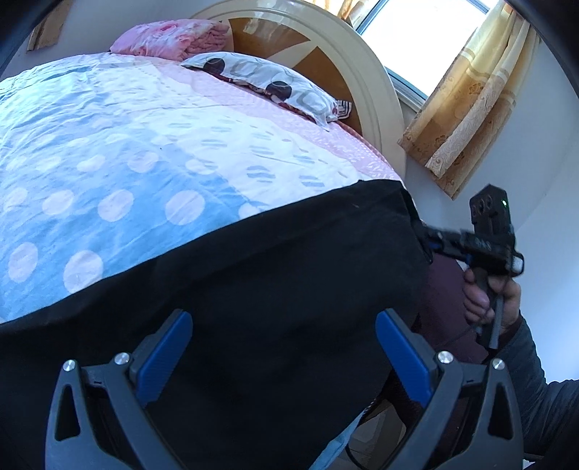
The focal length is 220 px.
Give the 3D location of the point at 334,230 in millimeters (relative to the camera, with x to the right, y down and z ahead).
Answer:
(44, -14, 186)

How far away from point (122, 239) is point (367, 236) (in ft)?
0.660

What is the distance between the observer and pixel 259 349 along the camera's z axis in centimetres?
11.1

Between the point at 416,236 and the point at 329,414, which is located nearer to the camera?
the point at 329,414

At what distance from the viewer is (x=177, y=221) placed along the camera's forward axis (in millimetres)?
145

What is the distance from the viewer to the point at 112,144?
0.169m

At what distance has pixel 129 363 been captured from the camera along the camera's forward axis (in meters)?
0.061

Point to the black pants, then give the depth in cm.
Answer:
[253, 289], 12.8 cm

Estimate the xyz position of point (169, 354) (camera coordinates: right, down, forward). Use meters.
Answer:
(-0.050, 0.048, 0.081)

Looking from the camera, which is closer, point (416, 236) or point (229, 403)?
point (229, 403)

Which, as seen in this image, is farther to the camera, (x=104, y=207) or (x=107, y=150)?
(x=107, y=150)

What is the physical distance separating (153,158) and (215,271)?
0.140 m

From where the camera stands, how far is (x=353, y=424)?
4.67 inches

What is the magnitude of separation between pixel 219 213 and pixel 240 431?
146 millimetres

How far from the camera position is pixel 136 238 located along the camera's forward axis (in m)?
0.126

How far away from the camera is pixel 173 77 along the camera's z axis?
0.416m

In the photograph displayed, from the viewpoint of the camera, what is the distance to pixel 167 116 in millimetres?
256

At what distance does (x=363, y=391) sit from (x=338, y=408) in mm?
21

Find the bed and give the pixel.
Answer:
(145,145)
